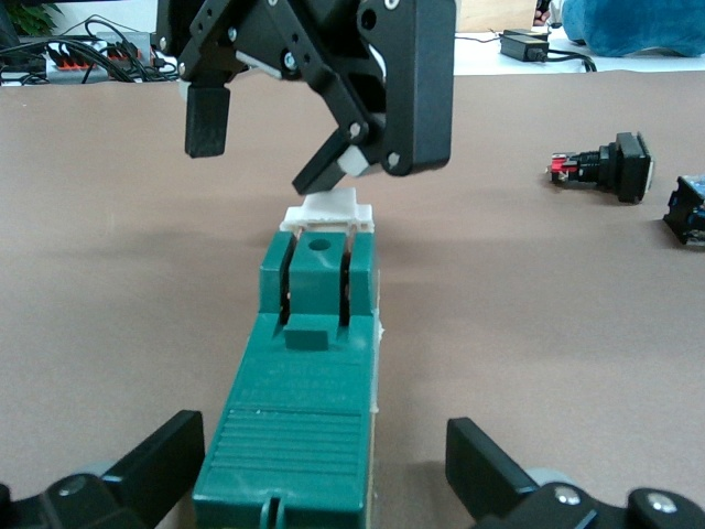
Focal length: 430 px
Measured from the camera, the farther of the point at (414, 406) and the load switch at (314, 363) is the point at (414, 406).
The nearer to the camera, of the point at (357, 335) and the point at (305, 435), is the point at (305, 435).
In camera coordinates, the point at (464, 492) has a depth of 127 millimetres.
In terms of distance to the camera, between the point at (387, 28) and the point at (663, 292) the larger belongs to the point at (663, 292).
